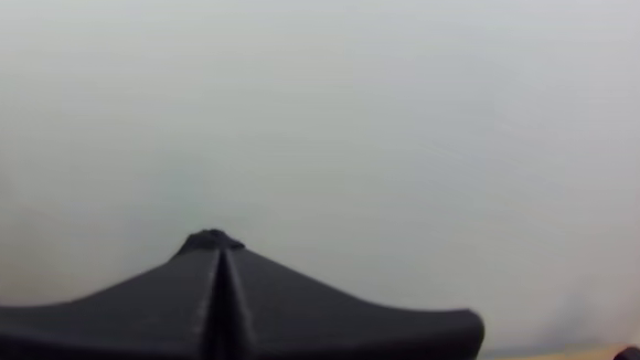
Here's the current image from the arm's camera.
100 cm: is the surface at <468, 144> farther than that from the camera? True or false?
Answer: false
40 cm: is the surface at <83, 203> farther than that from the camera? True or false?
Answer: true
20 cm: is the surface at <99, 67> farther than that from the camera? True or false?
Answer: true
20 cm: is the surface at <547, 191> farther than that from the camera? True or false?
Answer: true
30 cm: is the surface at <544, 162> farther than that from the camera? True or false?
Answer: true
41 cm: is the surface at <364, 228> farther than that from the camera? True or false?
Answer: true
